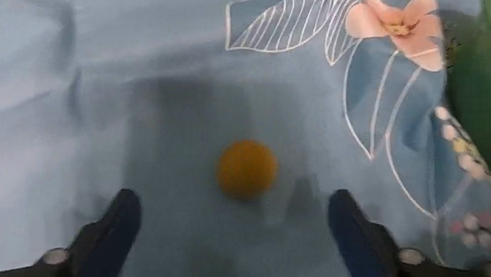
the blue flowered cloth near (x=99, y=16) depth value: 0.18 meters
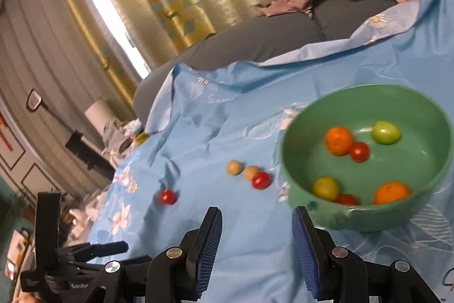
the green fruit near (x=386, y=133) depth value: 0.26 meters
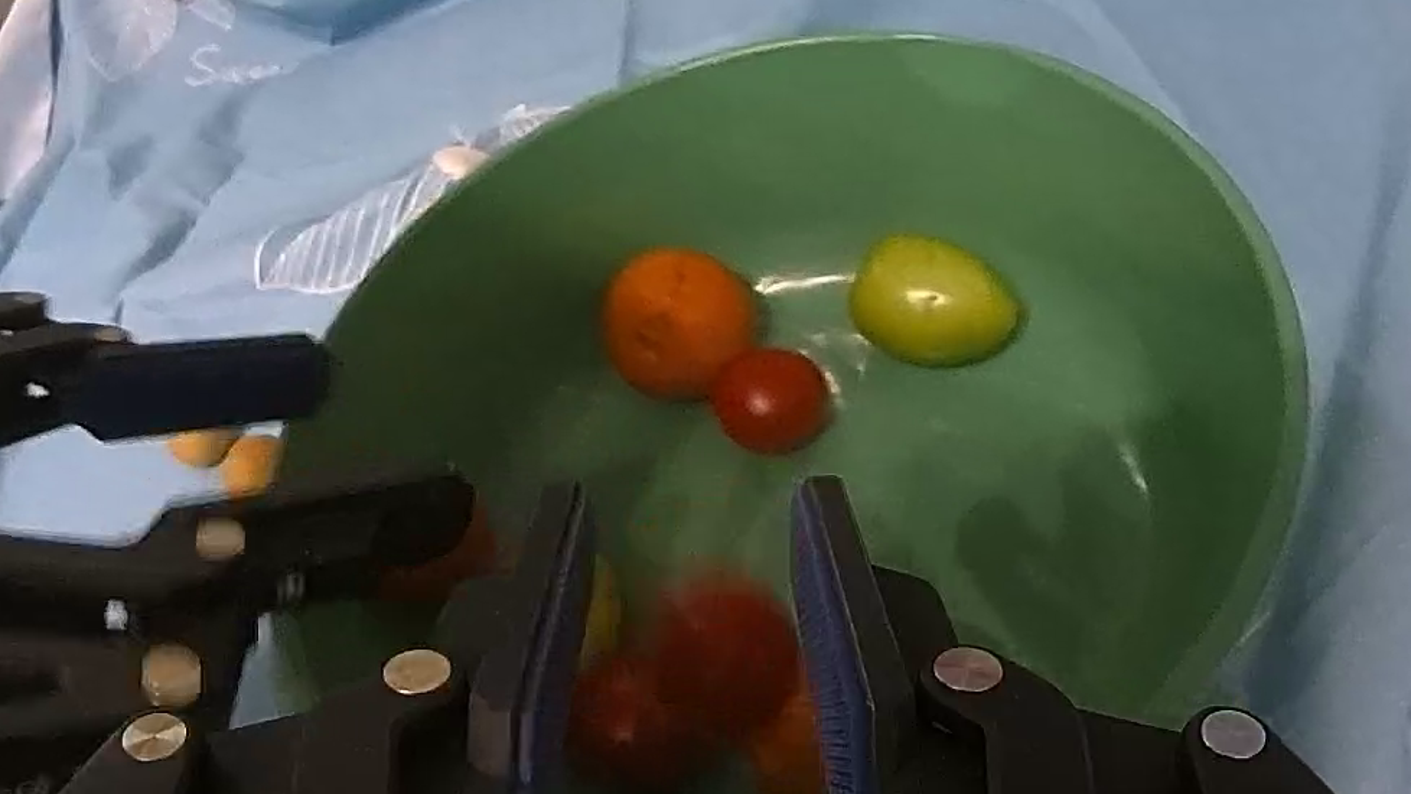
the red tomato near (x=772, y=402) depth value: 0.22 meters
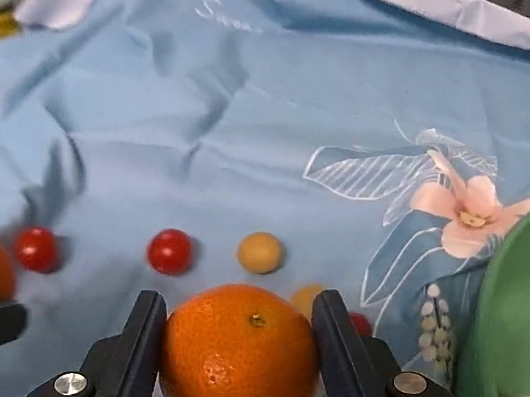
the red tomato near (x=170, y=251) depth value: 0.26 meters
